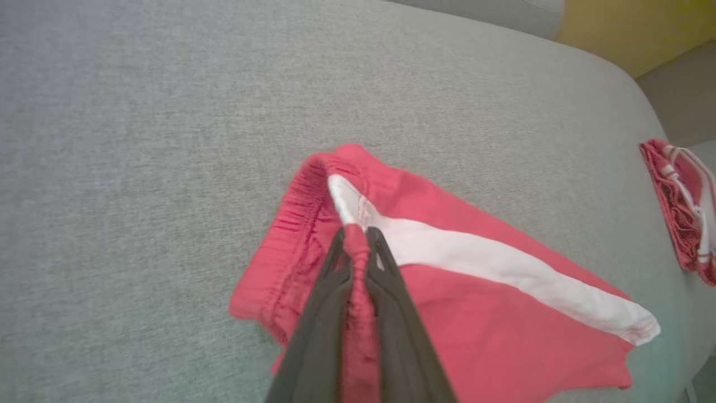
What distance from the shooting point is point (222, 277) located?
0.13 metres

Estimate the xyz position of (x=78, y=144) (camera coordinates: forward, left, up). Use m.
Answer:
(0.120, 0.129, 0.032)

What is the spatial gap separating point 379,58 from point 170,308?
20.6 centimetres

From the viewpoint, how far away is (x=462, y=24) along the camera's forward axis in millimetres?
272

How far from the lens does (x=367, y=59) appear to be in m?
0.20

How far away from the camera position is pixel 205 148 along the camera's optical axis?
0.14 m

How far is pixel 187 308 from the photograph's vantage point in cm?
11.9

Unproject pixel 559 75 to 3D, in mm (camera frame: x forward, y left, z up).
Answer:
(309, -235, 162)

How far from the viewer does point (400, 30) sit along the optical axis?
0.23 m

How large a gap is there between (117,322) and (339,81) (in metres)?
0.18

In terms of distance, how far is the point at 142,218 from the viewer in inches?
4.79

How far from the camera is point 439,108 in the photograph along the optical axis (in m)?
0.21

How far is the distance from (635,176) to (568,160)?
14.5 cm

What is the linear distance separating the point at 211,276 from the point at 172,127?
79mm

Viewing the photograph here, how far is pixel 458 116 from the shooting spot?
213mm

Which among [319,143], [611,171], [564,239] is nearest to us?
[319,143]

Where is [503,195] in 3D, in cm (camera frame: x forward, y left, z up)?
(20.6, -11.0, 1.4)

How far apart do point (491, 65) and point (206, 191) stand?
0.27m

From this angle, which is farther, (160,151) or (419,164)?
(419,164)

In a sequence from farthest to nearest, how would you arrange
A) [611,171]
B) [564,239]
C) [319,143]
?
1. [611,171]
2. [564,239]
3. [319,143]

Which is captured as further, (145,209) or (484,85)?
(484,85)

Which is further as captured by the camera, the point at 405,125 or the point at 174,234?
the point at 405,125

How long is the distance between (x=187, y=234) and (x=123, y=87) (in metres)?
0.09
